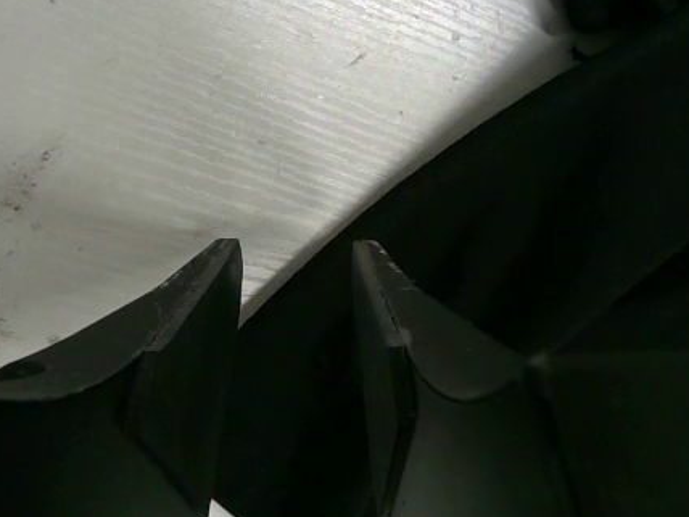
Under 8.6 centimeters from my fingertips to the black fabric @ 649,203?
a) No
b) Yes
a) No
